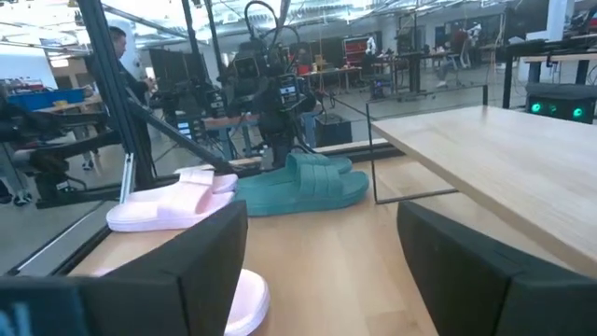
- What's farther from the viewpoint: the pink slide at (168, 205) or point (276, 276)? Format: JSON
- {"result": "pink slide at (168, 205)"}
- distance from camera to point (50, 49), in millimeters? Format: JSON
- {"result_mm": 3585}
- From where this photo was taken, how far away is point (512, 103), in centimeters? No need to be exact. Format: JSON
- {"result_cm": 365}
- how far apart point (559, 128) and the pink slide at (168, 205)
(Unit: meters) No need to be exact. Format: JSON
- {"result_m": 0.58}
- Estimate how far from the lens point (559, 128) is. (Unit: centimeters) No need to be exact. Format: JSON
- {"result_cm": 33}
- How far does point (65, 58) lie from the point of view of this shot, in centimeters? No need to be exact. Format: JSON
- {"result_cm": 369}
